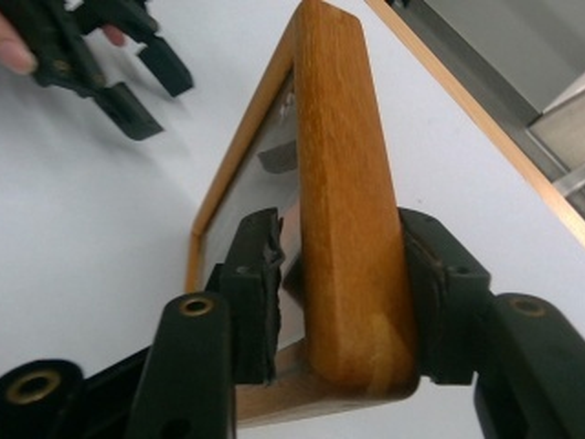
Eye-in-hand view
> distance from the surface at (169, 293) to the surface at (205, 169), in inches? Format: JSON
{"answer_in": 3.7}
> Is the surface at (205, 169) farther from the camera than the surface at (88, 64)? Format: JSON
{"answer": true}
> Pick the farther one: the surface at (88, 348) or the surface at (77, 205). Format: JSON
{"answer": "surface at (77, 205)"}
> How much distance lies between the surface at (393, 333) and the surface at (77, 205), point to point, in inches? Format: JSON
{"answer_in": 9.1}
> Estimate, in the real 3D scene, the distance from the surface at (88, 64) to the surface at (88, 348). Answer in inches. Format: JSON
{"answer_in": 6.1}
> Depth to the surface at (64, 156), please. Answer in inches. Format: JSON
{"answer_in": 10.3}
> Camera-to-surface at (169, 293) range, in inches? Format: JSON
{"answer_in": 9.4}
